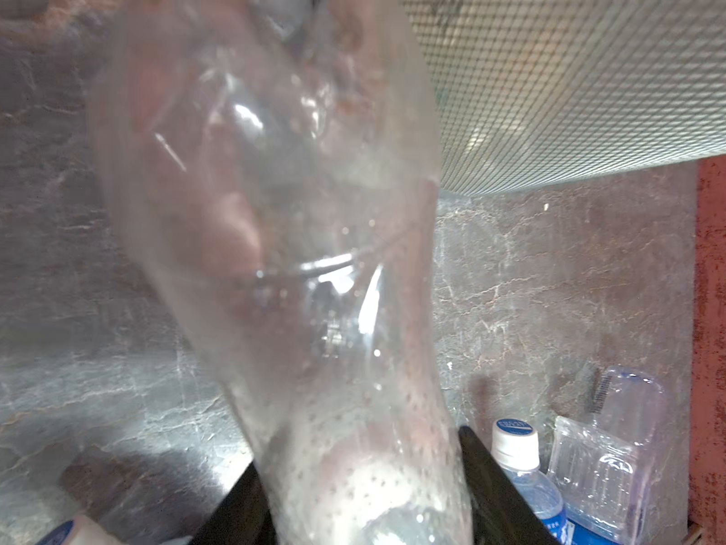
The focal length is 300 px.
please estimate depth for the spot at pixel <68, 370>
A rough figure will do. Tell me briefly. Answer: Its depth is about 5 inches.
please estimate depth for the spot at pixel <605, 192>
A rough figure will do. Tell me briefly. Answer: Its depth is about 14 inches.
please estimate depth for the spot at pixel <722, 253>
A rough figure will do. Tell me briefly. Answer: Its depth is about 21 inches.
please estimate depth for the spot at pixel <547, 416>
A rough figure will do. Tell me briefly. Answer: Its depth is about 12 inches.
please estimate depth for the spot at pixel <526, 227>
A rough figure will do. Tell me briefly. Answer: Its depth is about 11 inches.
